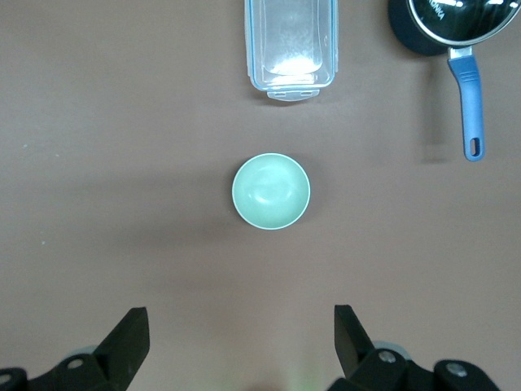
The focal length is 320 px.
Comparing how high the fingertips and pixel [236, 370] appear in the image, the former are higher.
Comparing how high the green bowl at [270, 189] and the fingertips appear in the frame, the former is higher.
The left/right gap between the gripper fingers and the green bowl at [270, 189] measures 3.0 cm right.
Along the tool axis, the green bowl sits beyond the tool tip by 42.2 cm.
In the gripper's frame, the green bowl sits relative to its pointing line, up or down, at 2.5 cm up.
